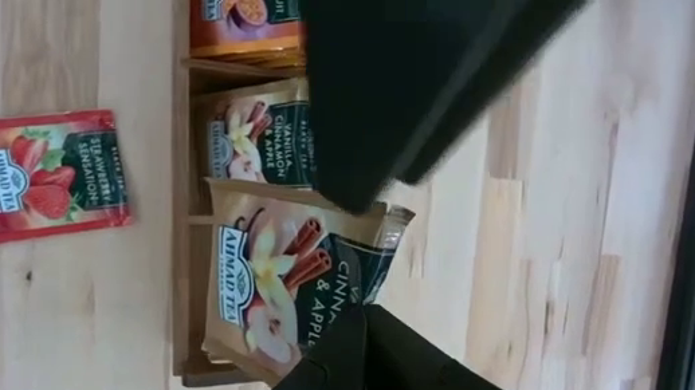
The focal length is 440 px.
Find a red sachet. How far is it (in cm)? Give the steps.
Pixel: (43, 162)
Edge pixels: (34, 116), (50, 233)
Span in pixels = sqrt((50 - 34)^2 + (233 - 116)^2) = 118 px
True span ≈ 6.3 cm
Distance from the camera = focal length * true span / span in pixels = 440 * 6.3 / 118 = 23.5 cm
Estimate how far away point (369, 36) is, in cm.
6.2
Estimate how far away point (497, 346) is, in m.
0.350
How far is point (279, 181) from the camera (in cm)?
22.7
